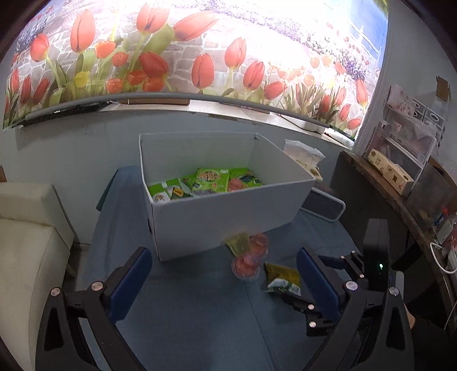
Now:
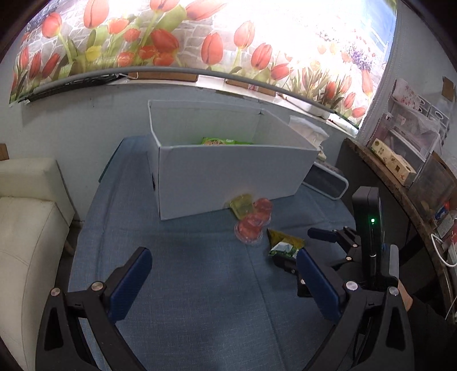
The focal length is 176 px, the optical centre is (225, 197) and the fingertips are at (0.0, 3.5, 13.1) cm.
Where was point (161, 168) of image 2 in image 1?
[155, 221]
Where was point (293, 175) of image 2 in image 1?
[290, 205]
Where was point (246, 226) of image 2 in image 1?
[243, 263]
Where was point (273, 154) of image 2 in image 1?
[268, 193]
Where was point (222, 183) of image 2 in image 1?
[217, 226]
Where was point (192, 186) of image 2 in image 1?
[188, 232]
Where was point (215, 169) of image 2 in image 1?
[210, 216]
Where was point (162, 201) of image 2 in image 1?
[159, 246]
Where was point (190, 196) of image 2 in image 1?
[187, 240]
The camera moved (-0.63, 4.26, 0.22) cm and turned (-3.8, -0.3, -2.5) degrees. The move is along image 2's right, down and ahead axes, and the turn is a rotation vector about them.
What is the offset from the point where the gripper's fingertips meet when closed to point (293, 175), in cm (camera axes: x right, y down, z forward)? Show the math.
Match in image 1: (290, 205)
Lens distortion: too large to triangulate
Depth by eye: about 30.8 cm
Right of the camera: about 12.6 cm
Down from the camera: about -4.1 cm
From the fingertips = (right, down, depth) - fingertips = (12.6, -4.1, 30.8) - (0.0, 3.5, 13.1) = (12.6, -7.6, 17.7) cm
Between the fingers? no
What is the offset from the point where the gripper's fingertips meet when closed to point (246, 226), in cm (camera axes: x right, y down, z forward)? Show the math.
Match in image 1: (243, 263)
Lens distortion: too large to triangulate
Depth by eye: about 25.2 cm
Right of the camera = (x - centre x) * depth / focal length = (246 - 225) * 25.2 / 176 = 3.0 cm
Down from the camera = (y - centre y) * depth / focal length = (226 - 197) * 25.2 / 176 = 4.2 cm
From the fingertips = (right, down, depth) - fingertips = (3.0, 4.2, 25.2) - (0.0, 3.5, 13.1) = (3.0, 0.7, 12.1) cm
Between the fingers? no
